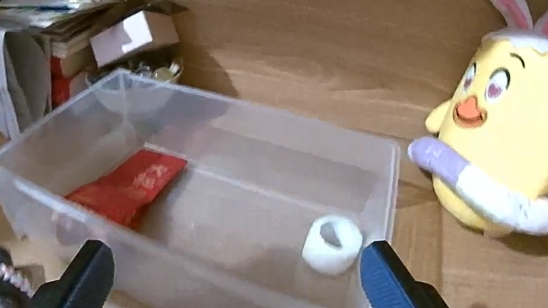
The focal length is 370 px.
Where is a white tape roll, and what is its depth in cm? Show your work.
Position in the image: (332, 246)
Opposite edges: (318, 273), (346, 218)
Size in pixels = sqrt((346 - 318)**2 + (273 - 218)**2) = 62 px
Actual size ~ 4.4 cm
Depth = focal length * actual size / size in pixels = 370 * 4.4 / 62 = 26.3 cm
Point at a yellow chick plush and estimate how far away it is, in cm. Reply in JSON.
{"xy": [510, 130], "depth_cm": 21.4}
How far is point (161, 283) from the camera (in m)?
0.190
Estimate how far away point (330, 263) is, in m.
0.239
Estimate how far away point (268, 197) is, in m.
0.313
